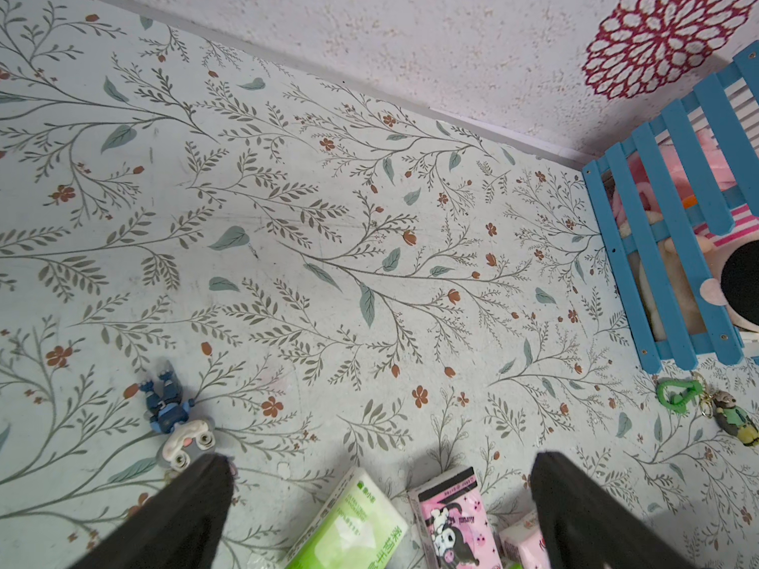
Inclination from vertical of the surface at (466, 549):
87 degrees
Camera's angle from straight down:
29 degrees
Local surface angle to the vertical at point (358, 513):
88 degrees
